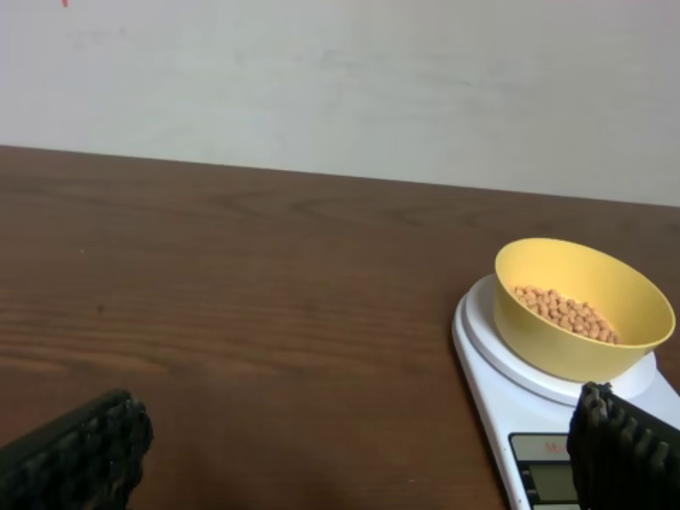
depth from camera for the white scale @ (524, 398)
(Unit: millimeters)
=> Somewhere near 297 mm.
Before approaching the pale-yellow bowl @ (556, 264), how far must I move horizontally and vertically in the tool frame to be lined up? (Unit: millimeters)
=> Move 152 mm to the right and 94 mm down.
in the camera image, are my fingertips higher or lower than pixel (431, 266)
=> The fingertips are lower in the camera image.
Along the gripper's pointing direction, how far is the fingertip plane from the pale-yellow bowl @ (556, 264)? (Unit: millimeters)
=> The pale-yellow bowl: 255 mm.
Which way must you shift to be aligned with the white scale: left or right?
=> My answer: right.
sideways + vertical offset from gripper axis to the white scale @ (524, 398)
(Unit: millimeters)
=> The in-plane displacement from the gripper axis to the white scale @ (524, 398) amounts to 104 mm to the right and 141 mm down.
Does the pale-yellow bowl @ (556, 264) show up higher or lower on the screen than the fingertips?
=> In the picture, the pale-yellow bowl @ (556, 264) appears higher than the fingertips.
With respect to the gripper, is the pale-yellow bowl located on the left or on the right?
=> Hmm, right.
